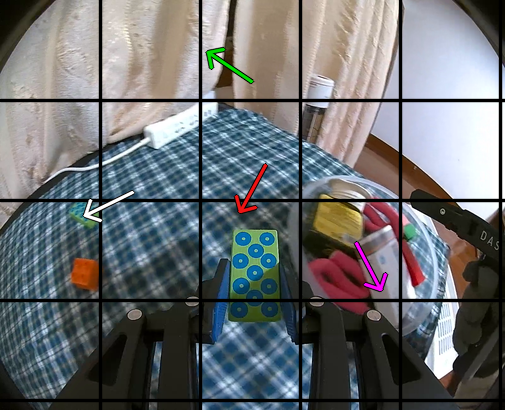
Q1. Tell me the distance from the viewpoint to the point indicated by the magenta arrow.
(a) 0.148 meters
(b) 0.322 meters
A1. (a)

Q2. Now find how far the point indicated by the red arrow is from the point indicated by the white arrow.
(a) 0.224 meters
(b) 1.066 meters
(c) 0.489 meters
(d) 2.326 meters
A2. (a)

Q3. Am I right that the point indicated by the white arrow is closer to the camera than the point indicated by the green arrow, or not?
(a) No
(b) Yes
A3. (b)

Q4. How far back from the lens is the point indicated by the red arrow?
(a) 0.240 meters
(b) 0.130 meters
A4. (a)

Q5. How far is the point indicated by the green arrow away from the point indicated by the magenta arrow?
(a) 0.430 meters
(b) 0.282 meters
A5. (a)

